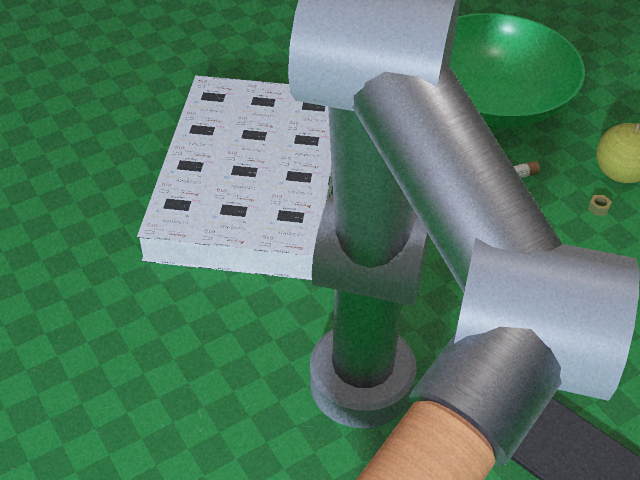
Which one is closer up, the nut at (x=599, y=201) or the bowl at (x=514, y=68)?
nut
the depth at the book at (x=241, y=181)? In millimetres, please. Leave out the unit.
893
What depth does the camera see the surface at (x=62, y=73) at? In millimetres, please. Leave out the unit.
1062
